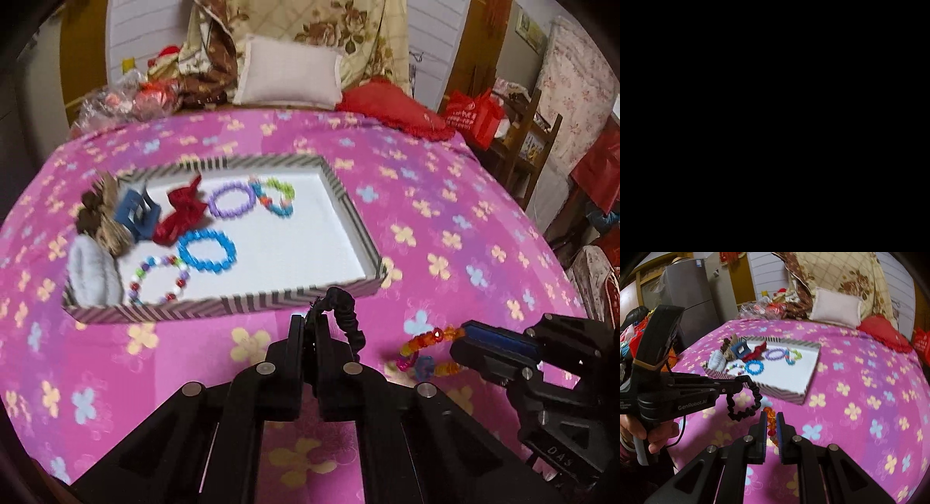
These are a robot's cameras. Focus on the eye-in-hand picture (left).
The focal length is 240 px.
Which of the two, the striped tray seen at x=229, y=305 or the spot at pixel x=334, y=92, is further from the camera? The spot at pixel x=334, y=92
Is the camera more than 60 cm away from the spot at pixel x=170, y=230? No
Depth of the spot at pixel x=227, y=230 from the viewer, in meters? 0.269 m
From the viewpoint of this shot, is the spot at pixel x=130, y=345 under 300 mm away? Yes
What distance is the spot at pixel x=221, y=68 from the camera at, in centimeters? 62.2 cm
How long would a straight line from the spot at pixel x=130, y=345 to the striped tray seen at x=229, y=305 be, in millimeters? 114 mm
